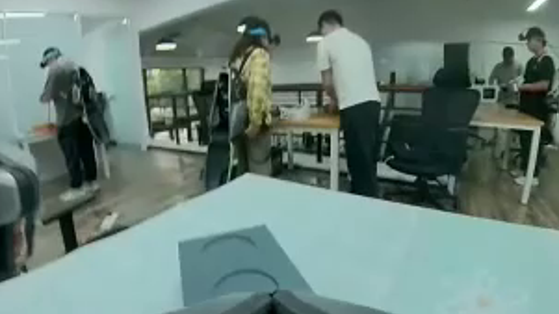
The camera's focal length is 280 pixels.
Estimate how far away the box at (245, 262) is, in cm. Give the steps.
Real size ≈ 15.6 cm
Opposite edges: (180, 271), (289, 257)
Size in pixels = √((289 - 180)² + (271 - 257)²) = 110 px
Depth = focal length · real size / size in pixels = 280 · 15.6 / 110 = 39.7 cm
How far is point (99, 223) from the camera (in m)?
2.267
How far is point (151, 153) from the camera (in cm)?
462.8
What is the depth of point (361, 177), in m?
1.886
